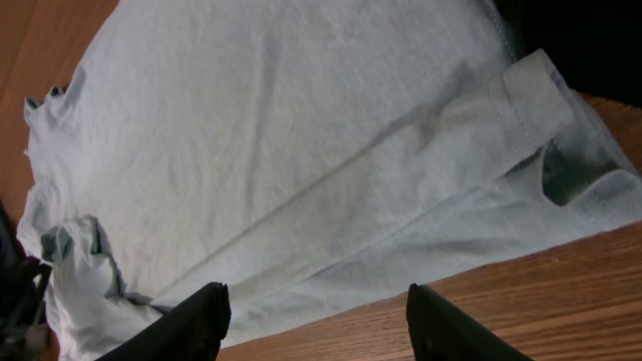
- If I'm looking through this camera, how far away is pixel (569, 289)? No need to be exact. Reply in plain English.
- 15 centimeters, roughly.
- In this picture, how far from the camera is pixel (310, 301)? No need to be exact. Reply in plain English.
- I'd estimate 23 centimeters.
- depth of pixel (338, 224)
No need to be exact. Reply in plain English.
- Its depth is about 21 centimeters.
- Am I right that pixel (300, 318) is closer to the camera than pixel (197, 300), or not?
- no
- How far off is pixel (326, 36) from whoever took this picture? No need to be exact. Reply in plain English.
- It's roughly 20 centimeters from the lens.
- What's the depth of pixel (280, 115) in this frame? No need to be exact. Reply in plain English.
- Close to 23 centimeters.
